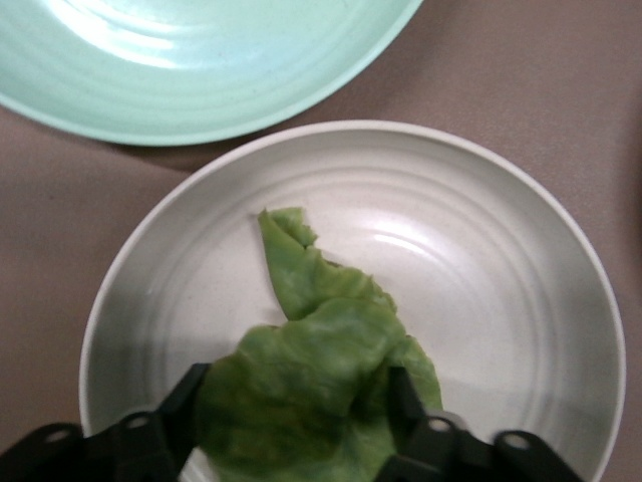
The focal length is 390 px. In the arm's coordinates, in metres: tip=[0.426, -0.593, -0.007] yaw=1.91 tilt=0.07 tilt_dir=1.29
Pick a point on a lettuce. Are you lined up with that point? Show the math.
Lettuce: at (321, 393)
Spot straight below the gripper: (299, 392)
Offset right in the image: about 0.008 m
Offset up in the image: about 0.015 m
Image right, in the arm's axes = (cos(yaw), sin(yaw)) = (cos(1.91), sin(1.91)) = (-0.333, 0.943)
Image up, in the arm's axes = (-sin(yaw), cos(yaw)) = (-0.943, -0.333)
Move = offset right * image right + offset up * image up = 0.008 * (-0.333, 0.943) + 0.015 * (-0.943, -0.333) = (-0.017, 0.003) m
New position = tip + move = (0.426, -0.593) + (-0.017, 0.003) = (0.409, -0.590) m
Length of the move = sqrt((-0.017)^2 + 0.003^2) = 0.017 m
Lined up (within 0.02 m)? 0.017 < 0.02, so yes
